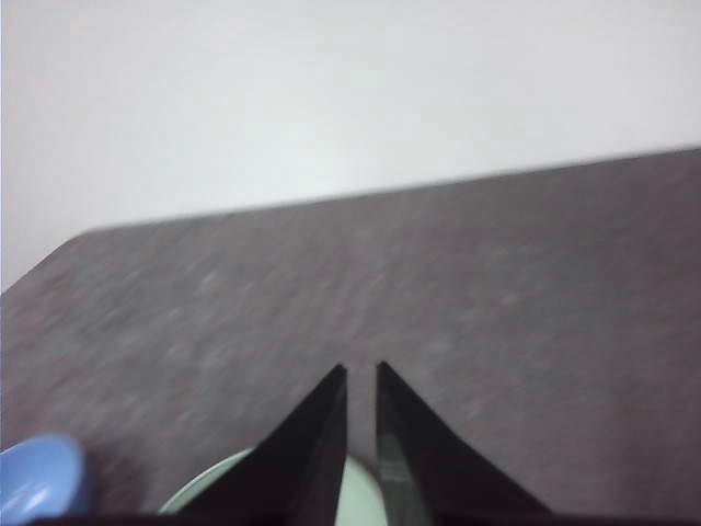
Input: Say which of the blue bowl at pixel (45, 479) and the green plate at pixel (362, 506) is closer to the gripper's fingertips.
Output: The green plate
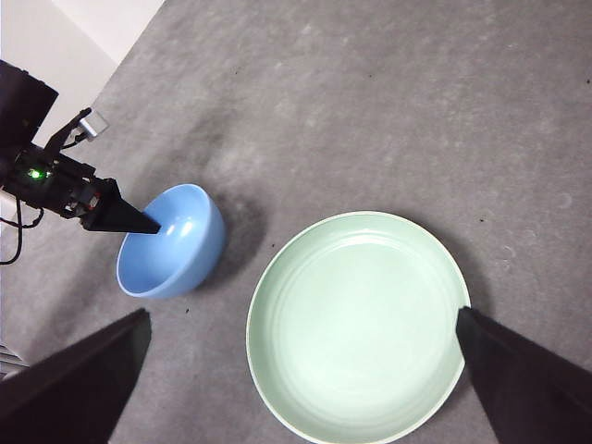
Input: Say which of the blue bowl at pixel (163, 264) and the green plate at pixel (354, 353) is closer to the gripper's fingertips.
Output: The green plate
